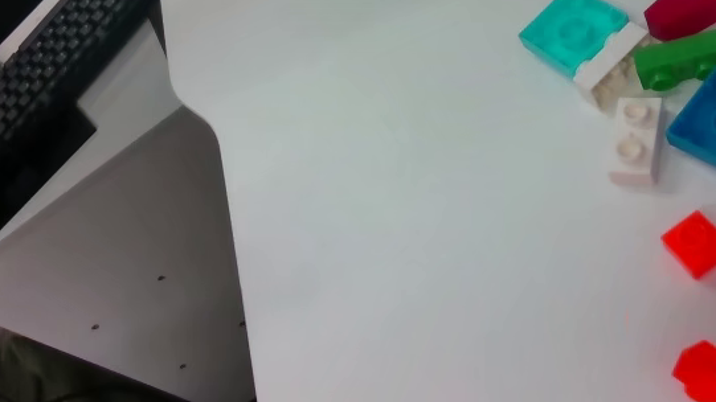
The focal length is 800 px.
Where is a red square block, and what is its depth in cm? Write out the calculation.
Position in the image: (696, 243)
Endpoints: (679, 261), (715, 228)
Apparent size = sqrt((715 - 679)**2 + (261 - 228)**2) = 49 px
Real size ~ 1.6 cm
Depth = focal length * real size / apparent size = 800 * 1.6 / 49 = 26.1 cm
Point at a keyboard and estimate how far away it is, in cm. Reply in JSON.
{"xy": [23, 124], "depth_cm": 81.7}
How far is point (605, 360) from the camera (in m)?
0.271
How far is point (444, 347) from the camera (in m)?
0.299
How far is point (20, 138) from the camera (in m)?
0.819
